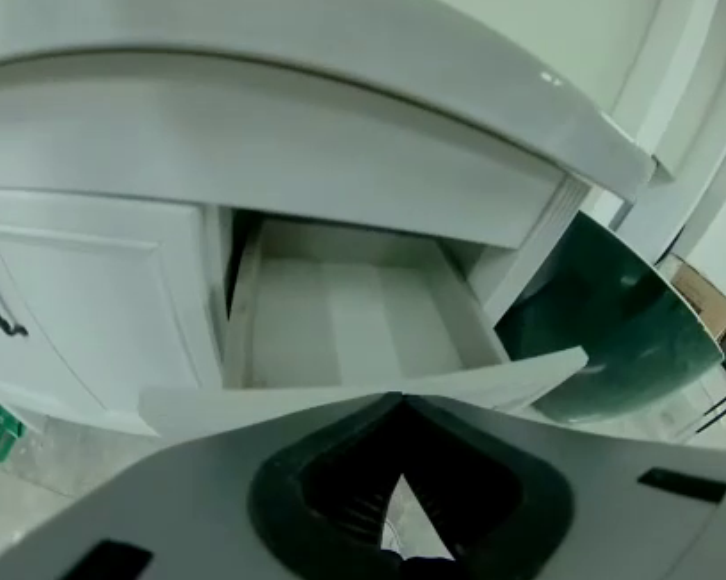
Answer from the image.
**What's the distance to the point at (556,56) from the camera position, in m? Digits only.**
0.554

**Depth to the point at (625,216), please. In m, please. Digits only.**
1.371

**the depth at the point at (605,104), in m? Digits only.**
0.670

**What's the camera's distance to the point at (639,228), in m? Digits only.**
1.280

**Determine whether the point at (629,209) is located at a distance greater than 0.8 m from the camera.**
Yes

